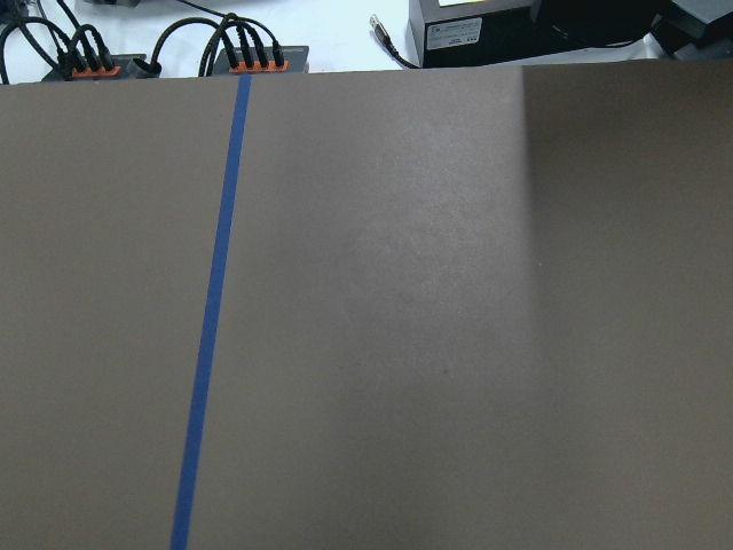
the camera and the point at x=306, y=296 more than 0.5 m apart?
No.
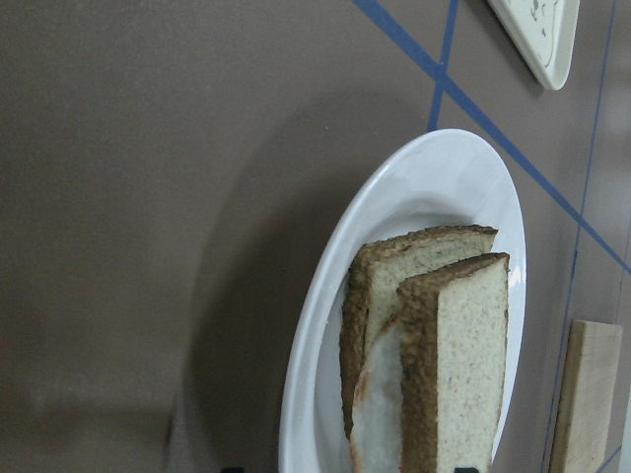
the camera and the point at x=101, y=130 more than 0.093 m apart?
Yes.
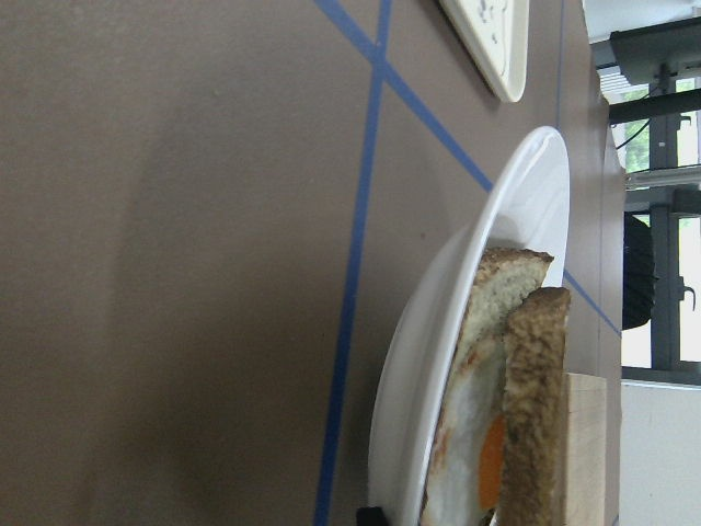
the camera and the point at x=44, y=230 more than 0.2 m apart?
No.
